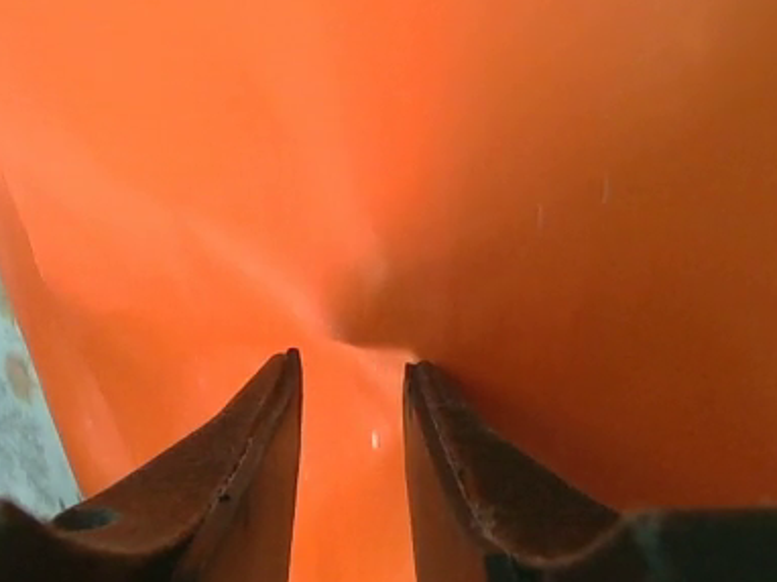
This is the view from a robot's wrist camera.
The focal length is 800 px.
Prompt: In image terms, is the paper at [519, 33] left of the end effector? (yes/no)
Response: No

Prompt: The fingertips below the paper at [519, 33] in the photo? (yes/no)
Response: Yes.

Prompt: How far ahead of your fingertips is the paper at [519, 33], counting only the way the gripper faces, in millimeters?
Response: I'd say 23 millimeters.

